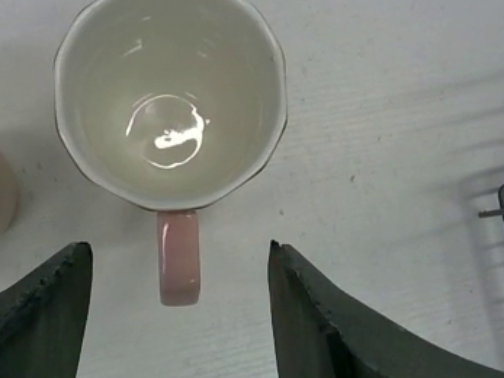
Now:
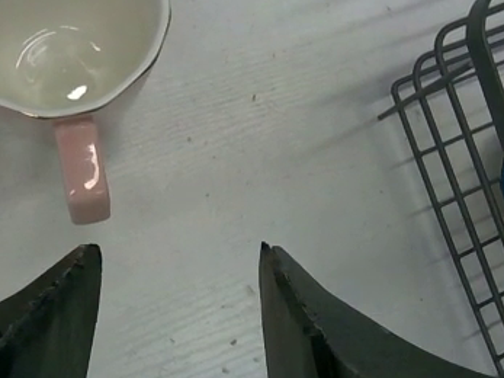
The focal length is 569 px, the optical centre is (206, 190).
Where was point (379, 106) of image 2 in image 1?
[482, 203]
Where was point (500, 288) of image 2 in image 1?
out of view
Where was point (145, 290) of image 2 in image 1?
[217, 354]
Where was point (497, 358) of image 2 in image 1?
out of view
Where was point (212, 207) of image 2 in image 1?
hidden
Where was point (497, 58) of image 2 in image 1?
out of view
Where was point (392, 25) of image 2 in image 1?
out of view
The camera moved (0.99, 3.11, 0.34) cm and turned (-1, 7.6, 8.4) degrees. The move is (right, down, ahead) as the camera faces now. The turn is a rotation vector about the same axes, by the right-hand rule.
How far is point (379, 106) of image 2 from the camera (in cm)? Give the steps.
Same point in image 1: (482, 203)
Lens distortion: small
Without the rotation = (482, 203) rotated by (1, -7.6, -8.4) degrees = (393, 160)
Disparity in y = 160 - 106 = 54 px
Pixels from centre = 160 - 190 = -30 px
Depth = (focal length * move down - pixels from centre * move ahead) / disparity = (569 * 3.11 - (-30) * 0.34) / 54 = (1769.59 - (-10.2)) / 54 = 1779.79 / 54 = 33.0 cm
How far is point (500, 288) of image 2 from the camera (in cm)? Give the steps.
Same point in image 1: out of view, so can't triangulate
Depth: about 33.9 cm
